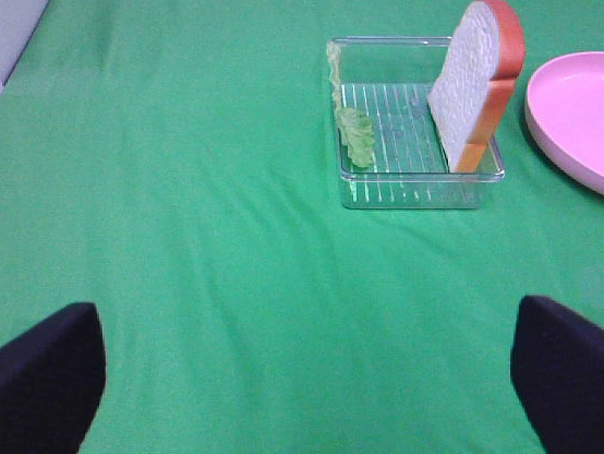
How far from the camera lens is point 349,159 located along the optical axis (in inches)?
19.30

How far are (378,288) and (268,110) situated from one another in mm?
224

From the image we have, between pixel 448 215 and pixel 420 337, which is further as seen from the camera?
pixel 448 215

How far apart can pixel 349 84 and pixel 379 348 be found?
29.6cm

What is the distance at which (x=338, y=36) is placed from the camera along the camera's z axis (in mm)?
620

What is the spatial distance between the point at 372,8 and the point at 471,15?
23.9cm

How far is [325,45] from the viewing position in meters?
0.609

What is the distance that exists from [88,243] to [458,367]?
0.297 m

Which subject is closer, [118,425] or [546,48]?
[118,425]

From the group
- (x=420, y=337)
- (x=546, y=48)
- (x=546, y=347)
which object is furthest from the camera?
(x=546, y=48)

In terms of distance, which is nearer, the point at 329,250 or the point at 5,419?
the point at 5,419

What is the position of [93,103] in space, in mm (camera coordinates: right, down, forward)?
(-209, -124, 538)

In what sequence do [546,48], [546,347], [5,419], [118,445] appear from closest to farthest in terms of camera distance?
[5,419] < [546,347] < [118,445] < [546,48]

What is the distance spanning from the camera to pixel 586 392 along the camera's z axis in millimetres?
96

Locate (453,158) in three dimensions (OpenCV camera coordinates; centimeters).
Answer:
(13.5, -6.1, 47.8)

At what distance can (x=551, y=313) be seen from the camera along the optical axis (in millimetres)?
108

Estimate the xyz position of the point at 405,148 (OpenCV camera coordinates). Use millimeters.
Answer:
(98, -75, 509)

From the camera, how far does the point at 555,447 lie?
10.7cm

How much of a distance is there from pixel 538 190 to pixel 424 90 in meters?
0.160

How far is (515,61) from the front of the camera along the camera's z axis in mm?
396

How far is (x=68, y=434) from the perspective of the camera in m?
0.107

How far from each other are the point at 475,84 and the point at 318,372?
0.846ft

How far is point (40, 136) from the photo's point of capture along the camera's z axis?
506 millimetres
